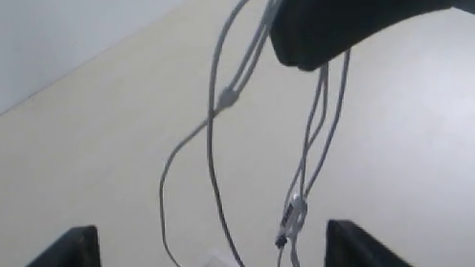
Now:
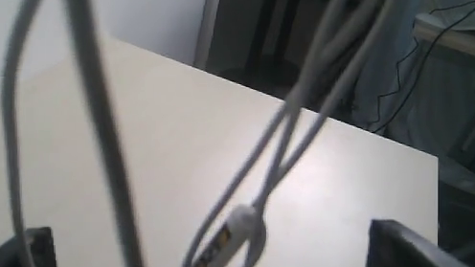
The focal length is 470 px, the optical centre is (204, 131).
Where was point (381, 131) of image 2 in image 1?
out of view
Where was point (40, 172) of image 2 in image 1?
[204, 76]
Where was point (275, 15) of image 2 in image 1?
out of view
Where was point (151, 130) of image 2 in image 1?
hidden
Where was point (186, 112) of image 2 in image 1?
hidden
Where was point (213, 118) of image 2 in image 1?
hidden
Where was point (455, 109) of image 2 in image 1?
out of view
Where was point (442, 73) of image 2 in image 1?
out of view
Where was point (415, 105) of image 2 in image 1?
out of view
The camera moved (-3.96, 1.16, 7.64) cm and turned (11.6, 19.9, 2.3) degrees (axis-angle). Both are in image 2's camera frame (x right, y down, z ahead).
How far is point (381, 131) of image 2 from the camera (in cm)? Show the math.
In image 1: out of view, so can't triangulate
Depth ≈ 166.9 cm
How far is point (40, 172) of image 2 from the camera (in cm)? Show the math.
In image 1: (204, 76)
Lens distortion: small
Without the rotation = (204, 76) rotated by (-11.6, -19.9, -2.3) degrees = (33, 176)
Shift in x = 33 - 40 = -7 px, too small to triangulate
Depth ≈ 63.5 cm
